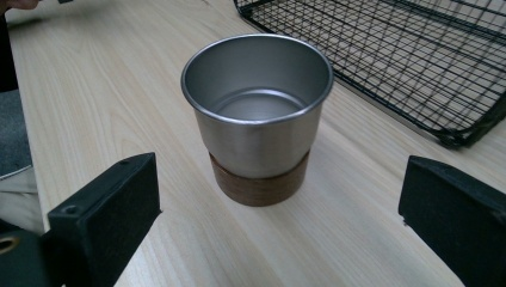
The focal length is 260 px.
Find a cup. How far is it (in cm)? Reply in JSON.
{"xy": [257, 78], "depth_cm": 18.1}
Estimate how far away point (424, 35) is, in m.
0.315
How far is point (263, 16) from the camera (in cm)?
36.3
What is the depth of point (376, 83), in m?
0.256
